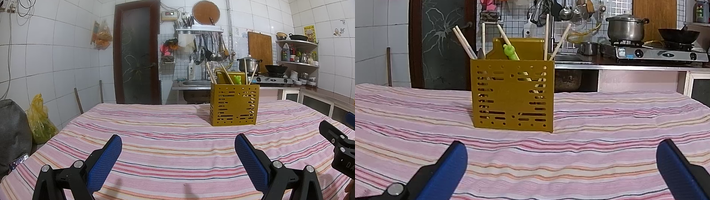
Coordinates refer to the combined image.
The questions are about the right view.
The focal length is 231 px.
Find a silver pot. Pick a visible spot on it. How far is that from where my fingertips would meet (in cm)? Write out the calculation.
Where the fingertips would meet: pixel (562, 136), depth ≈ 12.9 cm
Silver pot: pixel (626, 28), depth ≈ 137.5 cm
Ahead = object depth − fingertip depth = 137.5 − 12.9 = 124.6 cm
Right of the fingertips ≈ 40.8 cm
Down from the fingertips ≈ -31.6 cm
Distance = √(ahead² + right² + down²) = √(124.6² + 40.8² + (-31.6)²) = 134.9 cm
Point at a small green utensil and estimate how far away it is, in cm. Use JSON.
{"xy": [511, 51], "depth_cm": 39.0}
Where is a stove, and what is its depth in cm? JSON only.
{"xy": [657, 52], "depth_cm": 131.9}
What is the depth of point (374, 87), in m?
0.56
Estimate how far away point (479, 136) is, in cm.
37.1
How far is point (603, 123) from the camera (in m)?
0.44
